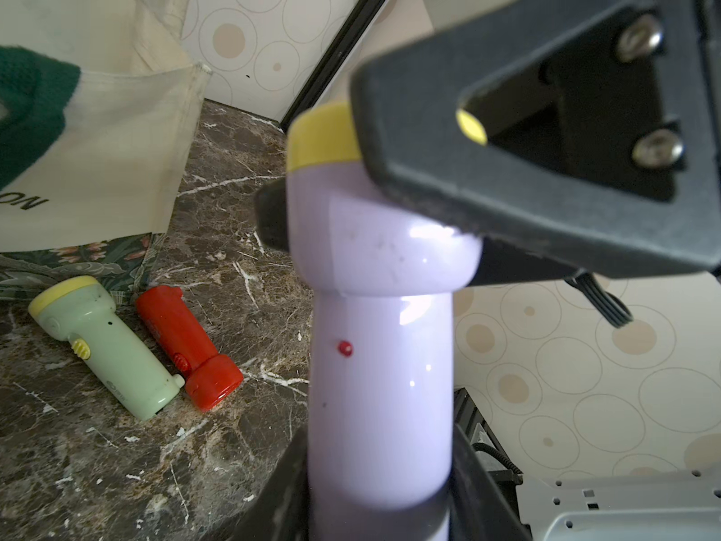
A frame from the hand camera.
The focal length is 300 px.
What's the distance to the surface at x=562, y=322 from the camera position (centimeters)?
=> 54.0
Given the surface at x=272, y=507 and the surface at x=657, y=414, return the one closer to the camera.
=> surface at x=272, y=507
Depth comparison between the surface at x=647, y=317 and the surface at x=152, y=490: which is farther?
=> surface at x=647, y=317
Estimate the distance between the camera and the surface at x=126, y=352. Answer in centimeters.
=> 25.9
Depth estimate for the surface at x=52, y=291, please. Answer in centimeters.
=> 24.2
